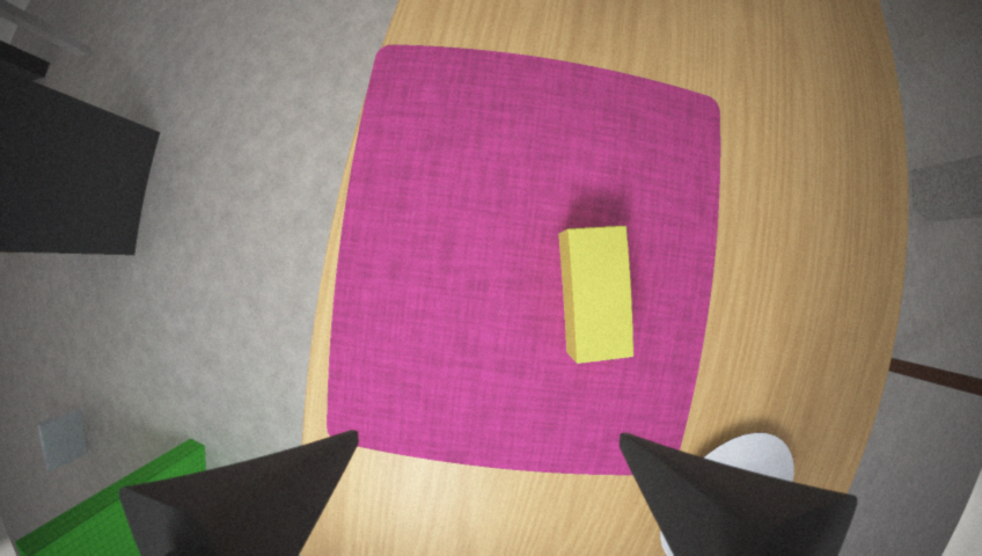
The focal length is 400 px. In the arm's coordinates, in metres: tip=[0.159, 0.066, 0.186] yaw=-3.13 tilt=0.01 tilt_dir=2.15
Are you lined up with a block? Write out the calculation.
Block: pixel (596, 293)
Spot straight below the gripper: (488, 327)
Offset right in the image ≈ 0.097 m
Offset up in the image ≈ 0.037 m
Image right, in the arm's axes = (cos(yaw), sin(yaw)) = (cos(-3.13), sin(-3.13)) = (-1.000, -0.012)
Image up, in the arm's axes = (-sin(yaw), cos(yaw)) = (0.012, -1.000)
Move = offset right * image right + offset up * image up = 0.097 * (-1.000, -0.012) + 0.037 * (0.012, -1.000) = (-0.097, -0.038) m
New position = tip + move = (0.159, 0.066) + (-0.097, -0.038) = (0.062, 0.028) m
Distance to move = sqrt((-0.097)^2 + (-0.038)^2) = 0.104 m
Lined up (within 0.02 m)? 0.104 >= 0.02, so no
